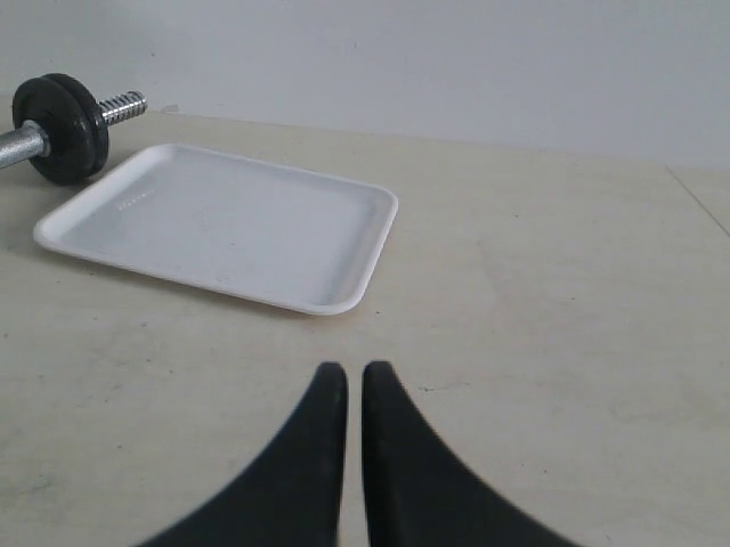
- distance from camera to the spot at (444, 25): 23.5 in
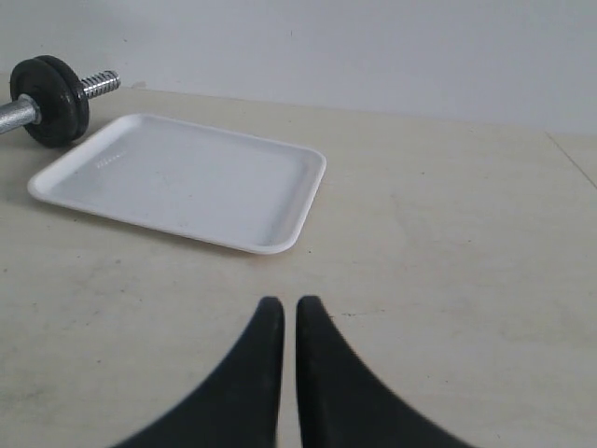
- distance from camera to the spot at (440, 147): 23.8 in
